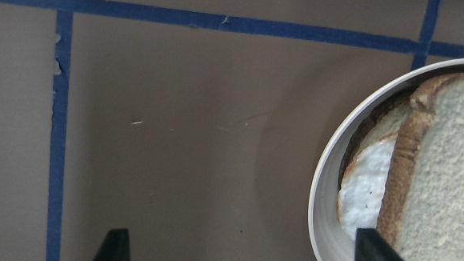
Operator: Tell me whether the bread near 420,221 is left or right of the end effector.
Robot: right
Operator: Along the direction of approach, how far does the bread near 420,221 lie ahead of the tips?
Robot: about 7.6 cm
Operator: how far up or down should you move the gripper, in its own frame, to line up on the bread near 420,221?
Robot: down 2.6 cm
